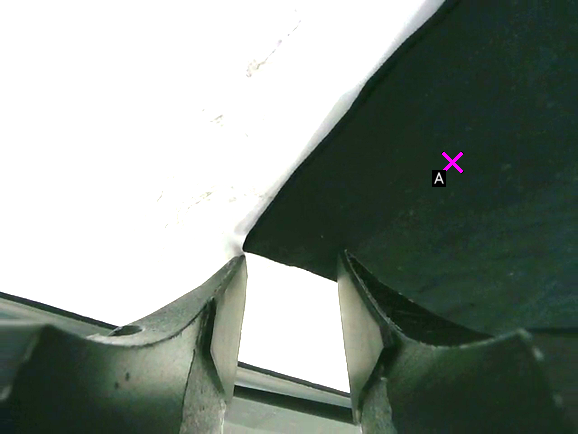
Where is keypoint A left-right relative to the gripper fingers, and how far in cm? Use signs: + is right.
5.8
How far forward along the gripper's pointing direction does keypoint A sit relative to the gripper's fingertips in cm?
1.4
